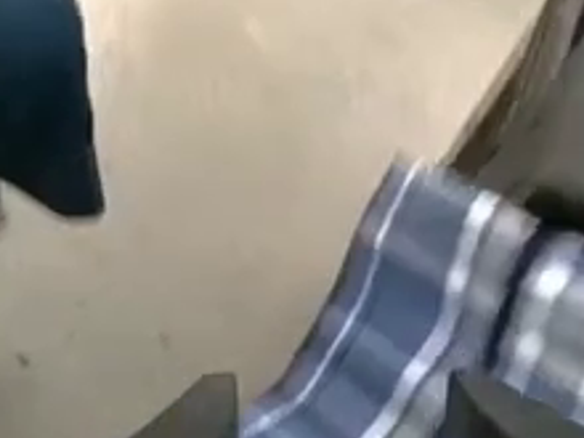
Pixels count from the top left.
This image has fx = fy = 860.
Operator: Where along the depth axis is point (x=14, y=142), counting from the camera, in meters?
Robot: 0.571 m
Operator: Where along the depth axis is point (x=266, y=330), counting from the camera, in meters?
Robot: 1.080 m
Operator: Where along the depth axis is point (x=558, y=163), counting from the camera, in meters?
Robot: 0.198 m
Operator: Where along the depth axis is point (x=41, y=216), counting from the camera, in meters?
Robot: 1.120 m
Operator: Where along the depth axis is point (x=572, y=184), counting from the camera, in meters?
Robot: 0.196 m
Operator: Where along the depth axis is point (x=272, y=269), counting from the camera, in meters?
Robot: 1.124 m
